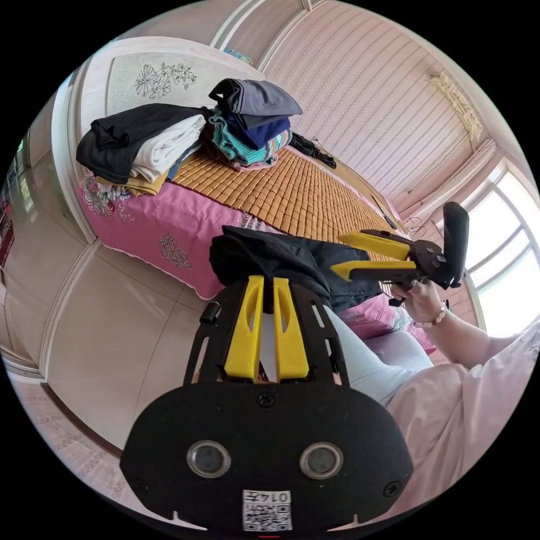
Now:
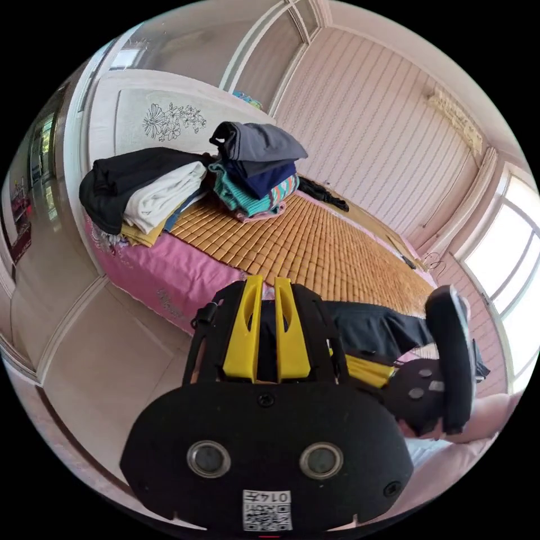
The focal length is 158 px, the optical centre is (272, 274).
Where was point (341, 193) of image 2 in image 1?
[329, 150]
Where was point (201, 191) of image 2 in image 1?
[198, 143]
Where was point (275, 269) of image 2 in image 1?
[272, 211]
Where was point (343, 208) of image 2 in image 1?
[331, 165]
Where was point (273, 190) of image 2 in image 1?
[269, 142]
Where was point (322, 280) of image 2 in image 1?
[311, 224]
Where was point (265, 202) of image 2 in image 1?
[262, 153]
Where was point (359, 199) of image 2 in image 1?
[347, 158]
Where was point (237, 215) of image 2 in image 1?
[234, 165]
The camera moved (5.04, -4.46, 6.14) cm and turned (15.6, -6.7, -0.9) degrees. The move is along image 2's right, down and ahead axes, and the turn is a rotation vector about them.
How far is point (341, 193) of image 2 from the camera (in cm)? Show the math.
Same point in image 1: (329, 150)
Lens distortion: too large to triangulate
Depth ≈ 186.2 cm
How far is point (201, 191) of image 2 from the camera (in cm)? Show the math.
Same point in image 1: (198, 143)
Lens distortion: too large to triangulate
Depth ≈ 48.1 cm
